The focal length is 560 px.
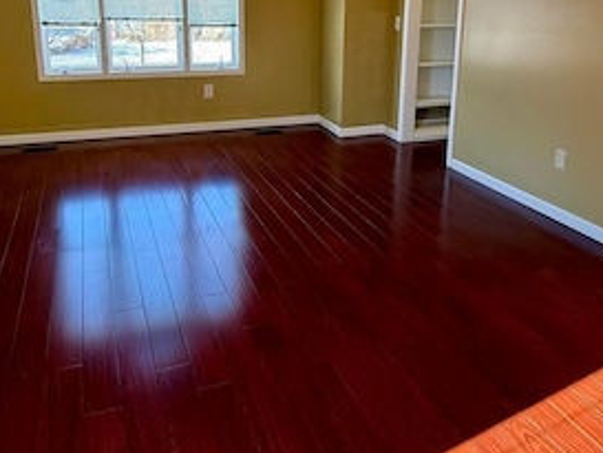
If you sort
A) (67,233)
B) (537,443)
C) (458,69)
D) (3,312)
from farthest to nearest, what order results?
(458,69), (67,233), (3,312), (537,443)

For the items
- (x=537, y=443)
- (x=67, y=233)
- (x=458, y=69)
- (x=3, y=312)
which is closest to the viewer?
(x=537, y=443)

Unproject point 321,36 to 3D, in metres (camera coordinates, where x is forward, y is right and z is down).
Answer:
(5.27, 0.20, -1.92)

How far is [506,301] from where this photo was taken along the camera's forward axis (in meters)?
2.69

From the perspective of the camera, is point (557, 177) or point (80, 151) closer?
point (557, 177)

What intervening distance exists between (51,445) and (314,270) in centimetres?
138

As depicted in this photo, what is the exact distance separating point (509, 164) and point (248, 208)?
181 centimetres

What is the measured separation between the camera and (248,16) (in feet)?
16.4

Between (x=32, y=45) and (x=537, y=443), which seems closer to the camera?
(x=537, y=443)

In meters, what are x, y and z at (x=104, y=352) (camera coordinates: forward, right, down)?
(2.33, -0.76, 0.46)

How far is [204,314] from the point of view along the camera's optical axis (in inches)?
100

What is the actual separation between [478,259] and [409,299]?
60 cm

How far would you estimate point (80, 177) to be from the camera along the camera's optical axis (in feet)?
13.5

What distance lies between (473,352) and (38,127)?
411 cm

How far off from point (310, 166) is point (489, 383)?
99.4 inches

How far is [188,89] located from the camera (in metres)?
5.10

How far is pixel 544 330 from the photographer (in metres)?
2.48

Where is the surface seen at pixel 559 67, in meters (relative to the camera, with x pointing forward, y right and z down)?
(3.19, 1.56, -0.97)

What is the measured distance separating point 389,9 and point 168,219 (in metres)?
2.86

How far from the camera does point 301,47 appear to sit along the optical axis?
5286 millimetres

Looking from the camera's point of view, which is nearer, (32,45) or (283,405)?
(283,405)

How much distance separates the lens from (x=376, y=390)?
7.02ft

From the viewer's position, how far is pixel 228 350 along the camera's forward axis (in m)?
2.33
